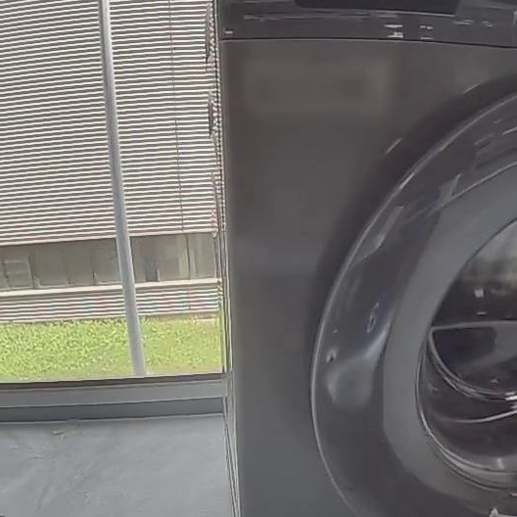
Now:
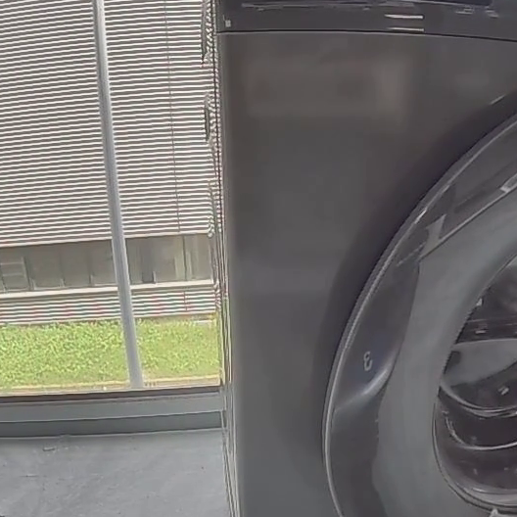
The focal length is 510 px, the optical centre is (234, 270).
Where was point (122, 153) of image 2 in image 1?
[126, 148]
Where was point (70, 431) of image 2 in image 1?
[76, 415]
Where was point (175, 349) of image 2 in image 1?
[178, 347]
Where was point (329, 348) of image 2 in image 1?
[320, 323]
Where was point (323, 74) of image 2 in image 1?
[313, 78]
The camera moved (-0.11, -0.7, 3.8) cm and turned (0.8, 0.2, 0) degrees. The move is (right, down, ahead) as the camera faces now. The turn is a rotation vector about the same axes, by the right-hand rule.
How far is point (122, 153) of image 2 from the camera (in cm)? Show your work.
Same point in image 1: (126, 148)
Lens distortion: small
Without the rotation = (126, 148) rotated by (-0.8, -0.2, 0) degrees = (124, 155)
Parallax in x = 124 - 122 = 2 px, too small to triangulate
Depth by eye ≈ 92.9 cm
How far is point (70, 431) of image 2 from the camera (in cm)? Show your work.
Same point in image 1: (76, 415)
Lens distortion: too large to triangulate
Depth by eye ≈ 103.4 cm
